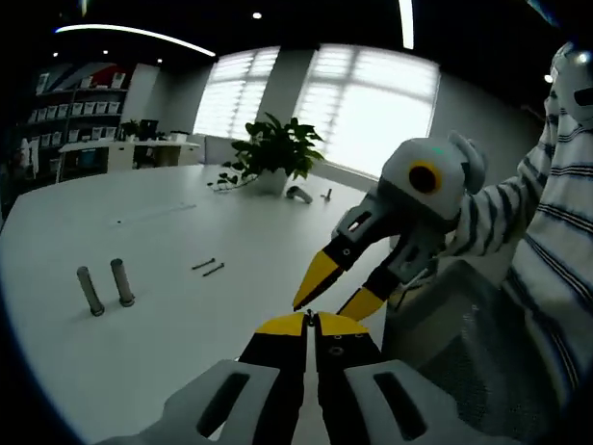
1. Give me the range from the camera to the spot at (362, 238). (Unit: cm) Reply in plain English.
The spot at (362, 238) lies at roughly 16.0 centimetres from the camera.
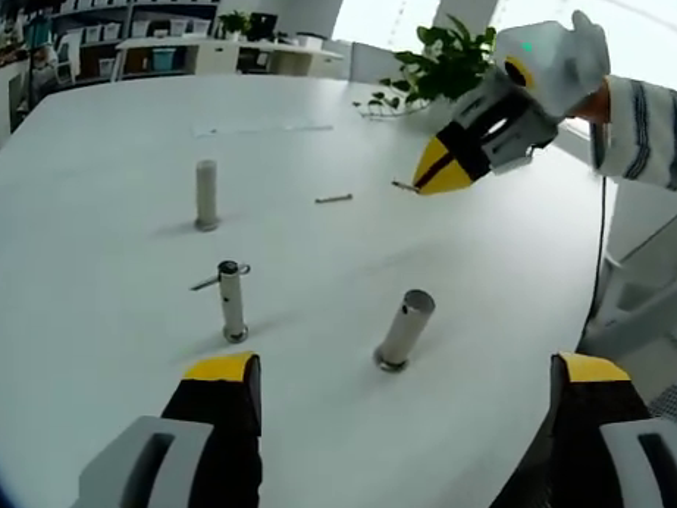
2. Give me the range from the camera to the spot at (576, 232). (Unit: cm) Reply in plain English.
The spot at (576, 232) lies at roughly 47.3 centimetres from the camera.
